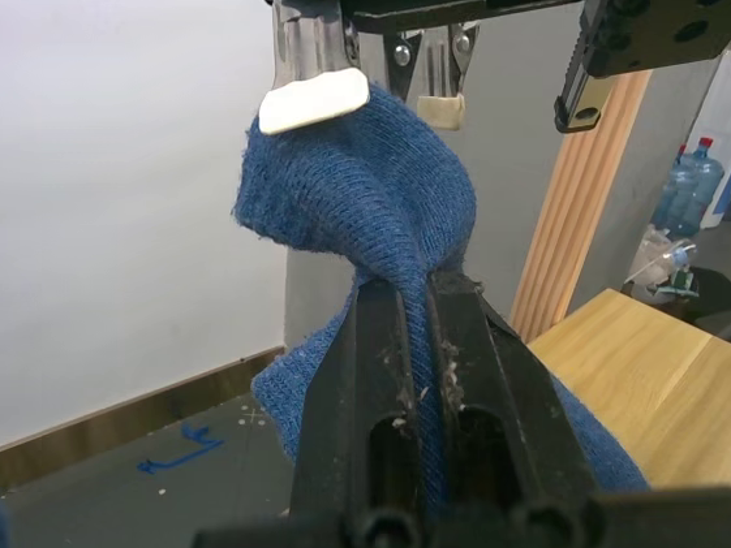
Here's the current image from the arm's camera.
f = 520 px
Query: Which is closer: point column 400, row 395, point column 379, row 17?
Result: point column 400, row 395
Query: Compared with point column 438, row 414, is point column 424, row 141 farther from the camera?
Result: yep
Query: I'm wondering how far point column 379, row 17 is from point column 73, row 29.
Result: 74.0 cm
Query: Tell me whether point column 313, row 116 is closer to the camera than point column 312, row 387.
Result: nope
